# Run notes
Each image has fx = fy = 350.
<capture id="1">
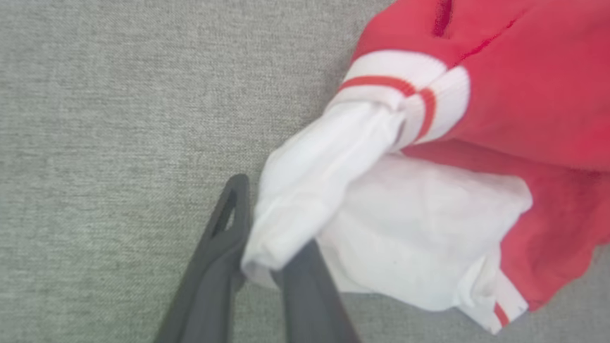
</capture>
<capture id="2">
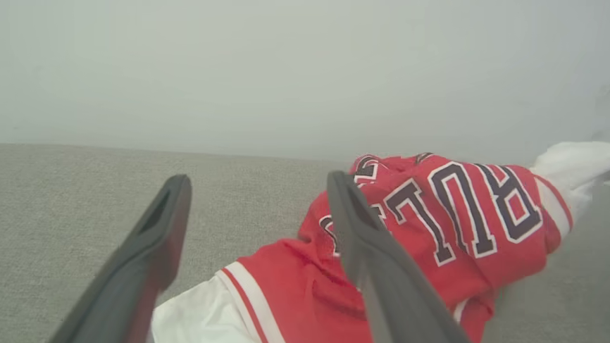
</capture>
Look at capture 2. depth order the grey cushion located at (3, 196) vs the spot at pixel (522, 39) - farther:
the spot at pixel (522, 39)
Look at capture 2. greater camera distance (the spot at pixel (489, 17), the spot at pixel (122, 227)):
the spot at pixel (489, 17)
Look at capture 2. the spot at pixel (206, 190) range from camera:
0.359 m
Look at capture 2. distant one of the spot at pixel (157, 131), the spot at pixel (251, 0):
the spot at pixel (157, 131)
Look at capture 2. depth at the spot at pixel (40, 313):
0.209 m
